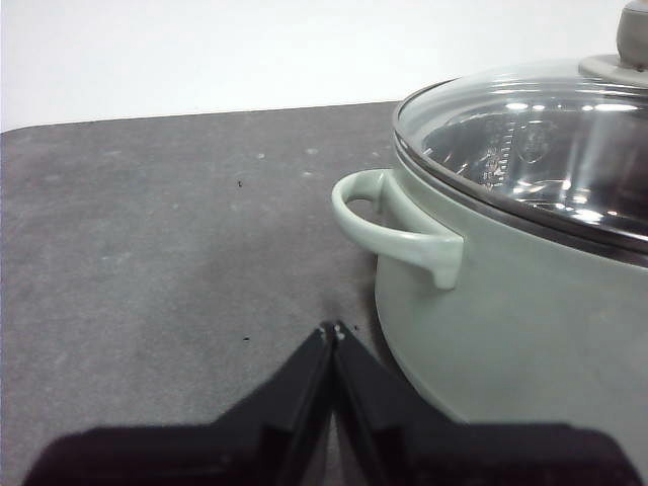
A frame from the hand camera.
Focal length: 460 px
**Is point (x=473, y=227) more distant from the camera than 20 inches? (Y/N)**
N

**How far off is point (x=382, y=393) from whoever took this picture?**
3.5 inches

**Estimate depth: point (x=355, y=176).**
8.7 inches

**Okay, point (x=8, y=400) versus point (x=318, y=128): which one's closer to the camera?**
point (x=8, y=400)

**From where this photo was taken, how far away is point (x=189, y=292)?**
13.6 inches

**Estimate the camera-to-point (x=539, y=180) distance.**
12.9 inches

